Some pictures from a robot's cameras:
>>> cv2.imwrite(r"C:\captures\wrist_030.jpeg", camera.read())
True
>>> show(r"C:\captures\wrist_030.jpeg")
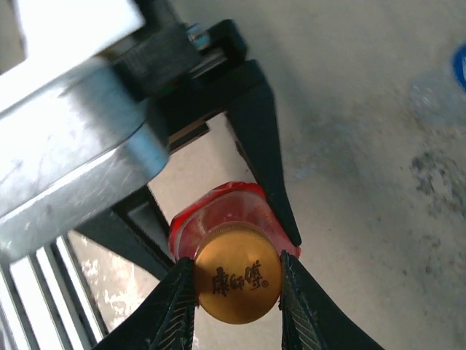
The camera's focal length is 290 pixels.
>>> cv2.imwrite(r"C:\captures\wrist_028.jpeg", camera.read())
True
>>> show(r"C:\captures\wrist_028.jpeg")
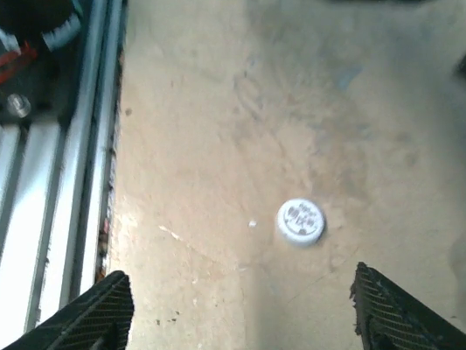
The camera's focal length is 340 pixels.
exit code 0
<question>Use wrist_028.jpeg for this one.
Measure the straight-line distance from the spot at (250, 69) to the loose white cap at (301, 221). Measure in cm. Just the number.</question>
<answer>13.7</answer>
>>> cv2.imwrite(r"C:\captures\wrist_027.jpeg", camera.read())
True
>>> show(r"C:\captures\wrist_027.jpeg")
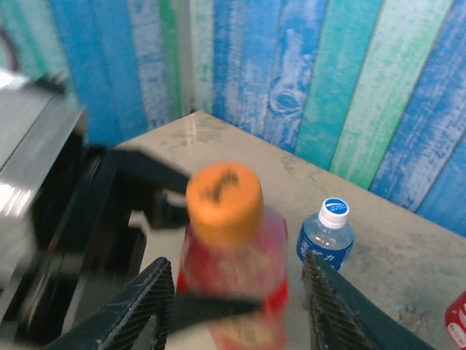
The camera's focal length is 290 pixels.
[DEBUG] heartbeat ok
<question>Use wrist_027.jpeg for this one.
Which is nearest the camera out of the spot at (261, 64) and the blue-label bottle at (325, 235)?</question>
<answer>blue-label bottle at (325, 235)</answer>
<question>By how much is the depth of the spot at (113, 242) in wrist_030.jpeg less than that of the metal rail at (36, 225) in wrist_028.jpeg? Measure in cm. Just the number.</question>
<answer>10.4</answer>
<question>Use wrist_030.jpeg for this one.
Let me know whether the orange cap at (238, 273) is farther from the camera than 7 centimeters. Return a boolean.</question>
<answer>true</answer>
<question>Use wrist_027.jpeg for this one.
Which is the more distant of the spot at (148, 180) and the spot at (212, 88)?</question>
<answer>spot at (212, 88)</answer>
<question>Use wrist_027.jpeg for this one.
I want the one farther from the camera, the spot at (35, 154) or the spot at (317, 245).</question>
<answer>spot at (317, 245)</answer>
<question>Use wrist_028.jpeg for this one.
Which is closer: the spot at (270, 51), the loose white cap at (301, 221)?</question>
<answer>loose white cap at (301, 221)</answer>
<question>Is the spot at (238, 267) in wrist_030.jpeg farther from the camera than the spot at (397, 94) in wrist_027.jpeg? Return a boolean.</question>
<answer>false</answer>
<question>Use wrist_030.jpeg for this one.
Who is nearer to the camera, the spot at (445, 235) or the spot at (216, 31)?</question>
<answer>spot at (216, 31)</answer>
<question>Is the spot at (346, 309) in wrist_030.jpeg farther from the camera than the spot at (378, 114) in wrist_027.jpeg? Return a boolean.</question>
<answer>false</answer>
